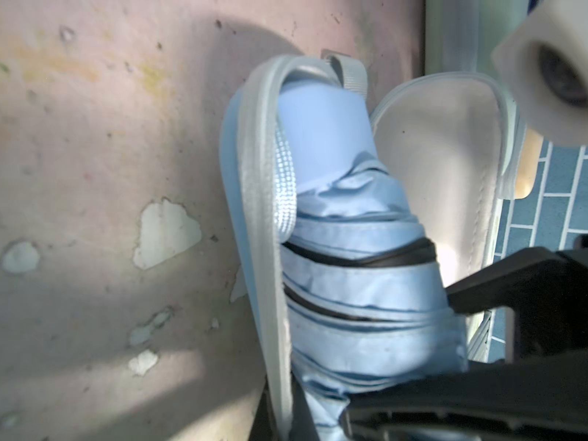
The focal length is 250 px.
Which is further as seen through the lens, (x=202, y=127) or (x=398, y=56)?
(x=398, y=56)

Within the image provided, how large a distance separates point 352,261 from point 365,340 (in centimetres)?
2.2

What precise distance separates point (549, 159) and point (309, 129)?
0.669m

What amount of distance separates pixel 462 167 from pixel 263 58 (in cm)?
12.4

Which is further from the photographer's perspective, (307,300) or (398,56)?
(398,56)

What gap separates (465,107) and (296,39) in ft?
0.320

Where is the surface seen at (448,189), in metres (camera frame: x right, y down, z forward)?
(0.089, -0.016, 0.149)

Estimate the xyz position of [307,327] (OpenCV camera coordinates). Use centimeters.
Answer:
(0.4, 3.0, 7.2)

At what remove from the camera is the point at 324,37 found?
0.111 m

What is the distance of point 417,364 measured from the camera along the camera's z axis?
72mm

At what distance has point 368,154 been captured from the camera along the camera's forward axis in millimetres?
74

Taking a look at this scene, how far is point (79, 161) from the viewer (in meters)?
0.059

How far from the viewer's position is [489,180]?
5.76 inches

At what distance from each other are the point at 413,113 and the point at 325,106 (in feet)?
0.305

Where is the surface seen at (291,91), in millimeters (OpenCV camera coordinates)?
(-1, -31, 66)

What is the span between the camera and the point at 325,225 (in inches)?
2.66

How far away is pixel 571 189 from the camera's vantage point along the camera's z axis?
0.497m

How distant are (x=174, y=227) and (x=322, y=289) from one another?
48 millimetres

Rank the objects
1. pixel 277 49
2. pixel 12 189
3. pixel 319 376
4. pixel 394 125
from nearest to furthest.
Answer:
1. pixel 12 189
2. pixel 319 376
3. pixel 277 49
4. pixel 394 125

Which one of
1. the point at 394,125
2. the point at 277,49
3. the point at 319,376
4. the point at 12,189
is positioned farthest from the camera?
the point at 394,125

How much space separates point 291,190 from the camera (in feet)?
0.215

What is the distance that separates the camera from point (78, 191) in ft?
0.193
